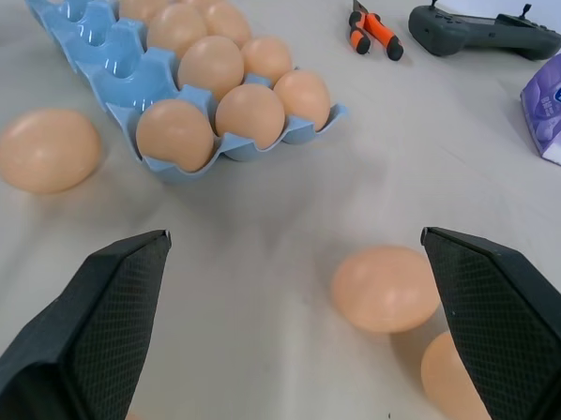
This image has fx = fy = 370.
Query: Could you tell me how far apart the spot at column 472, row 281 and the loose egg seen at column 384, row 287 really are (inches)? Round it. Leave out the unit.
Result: 3
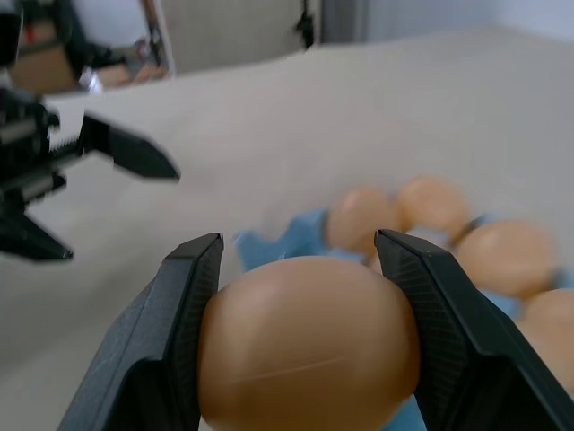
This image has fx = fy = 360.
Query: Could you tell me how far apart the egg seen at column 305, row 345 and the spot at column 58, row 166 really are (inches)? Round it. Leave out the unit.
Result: 9
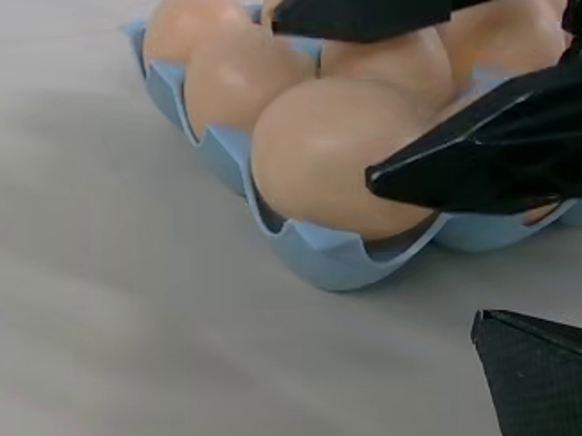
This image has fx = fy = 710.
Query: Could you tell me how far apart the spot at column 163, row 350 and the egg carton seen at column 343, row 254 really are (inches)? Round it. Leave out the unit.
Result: 2
